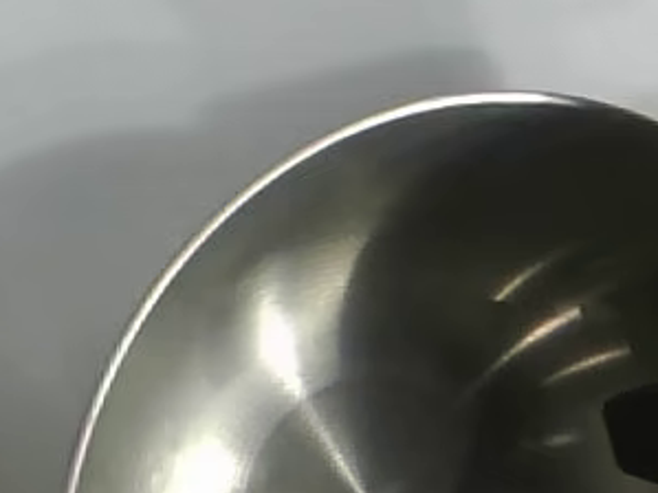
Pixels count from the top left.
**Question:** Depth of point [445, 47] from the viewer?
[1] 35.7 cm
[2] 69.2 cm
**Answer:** [1]

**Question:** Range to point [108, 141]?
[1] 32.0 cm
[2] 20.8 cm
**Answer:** [1]

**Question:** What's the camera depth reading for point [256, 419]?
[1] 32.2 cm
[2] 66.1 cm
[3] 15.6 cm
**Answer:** [1]

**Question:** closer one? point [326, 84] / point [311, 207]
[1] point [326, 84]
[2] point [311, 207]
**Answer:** [2]

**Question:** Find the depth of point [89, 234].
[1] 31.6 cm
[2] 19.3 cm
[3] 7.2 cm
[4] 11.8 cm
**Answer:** [1]

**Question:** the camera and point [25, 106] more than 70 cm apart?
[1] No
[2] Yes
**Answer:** [1]

